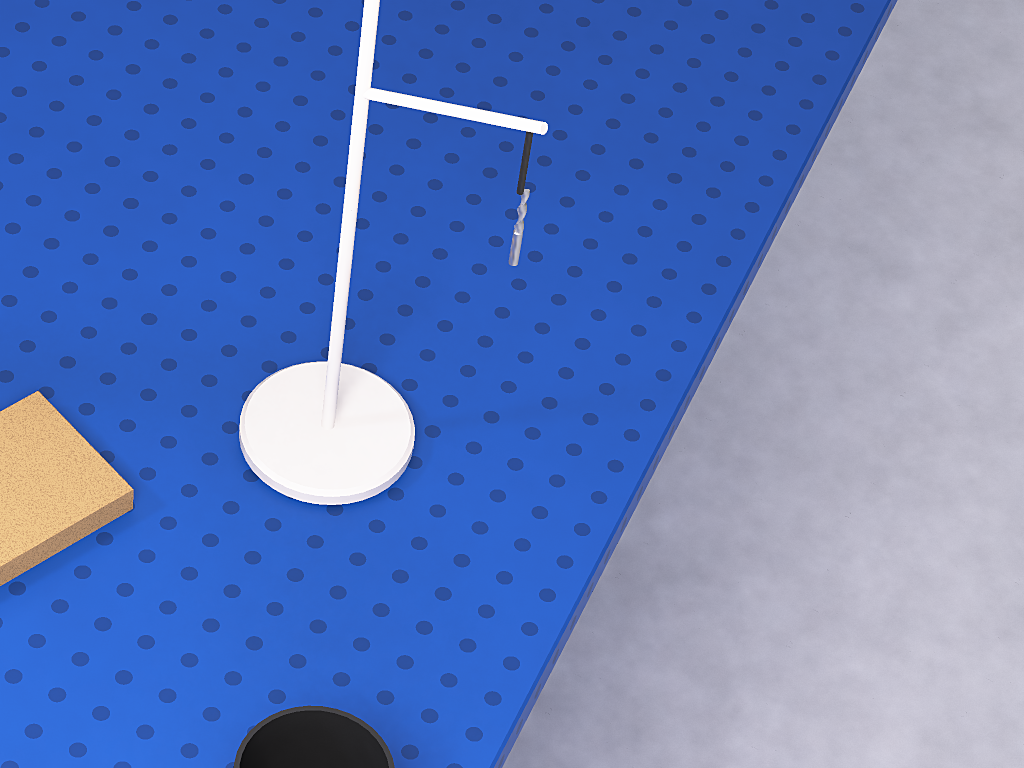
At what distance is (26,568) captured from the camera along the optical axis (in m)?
1.855

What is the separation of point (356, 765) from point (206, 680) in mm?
137

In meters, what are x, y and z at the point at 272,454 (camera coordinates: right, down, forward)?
(-0.145, 0.043, 1.917)

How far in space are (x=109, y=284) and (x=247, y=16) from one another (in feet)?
0.880

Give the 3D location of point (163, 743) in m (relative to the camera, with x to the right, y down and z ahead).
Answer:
(-0.197, 0.203, 1.790)

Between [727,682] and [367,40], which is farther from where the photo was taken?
[727,682]

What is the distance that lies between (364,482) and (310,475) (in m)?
0.033

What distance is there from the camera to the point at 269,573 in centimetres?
187.6

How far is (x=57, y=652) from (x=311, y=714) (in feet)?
0.644

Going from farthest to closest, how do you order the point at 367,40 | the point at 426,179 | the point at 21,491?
the point at 426,179 → the point at 21,491 → the point at 367,40

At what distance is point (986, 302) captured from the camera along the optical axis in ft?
9.680

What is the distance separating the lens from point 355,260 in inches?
80.61

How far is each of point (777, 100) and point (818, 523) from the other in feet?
2.146

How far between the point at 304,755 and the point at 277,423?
0.889ft

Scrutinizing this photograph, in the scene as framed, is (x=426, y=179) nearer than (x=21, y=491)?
No

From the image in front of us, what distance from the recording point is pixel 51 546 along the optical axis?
185.8 cm

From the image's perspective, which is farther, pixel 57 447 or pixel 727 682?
pixel 727 682

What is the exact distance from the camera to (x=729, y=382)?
2.850 metres

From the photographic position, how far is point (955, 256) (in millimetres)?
2985

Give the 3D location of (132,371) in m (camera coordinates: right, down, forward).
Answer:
(-0.236, -0.008, 1.966)

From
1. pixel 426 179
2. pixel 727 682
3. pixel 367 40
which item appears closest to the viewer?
pixel 367 40

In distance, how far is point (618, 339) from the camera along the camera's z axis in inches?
79.85

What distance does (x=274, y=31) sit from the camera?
2.178 meters
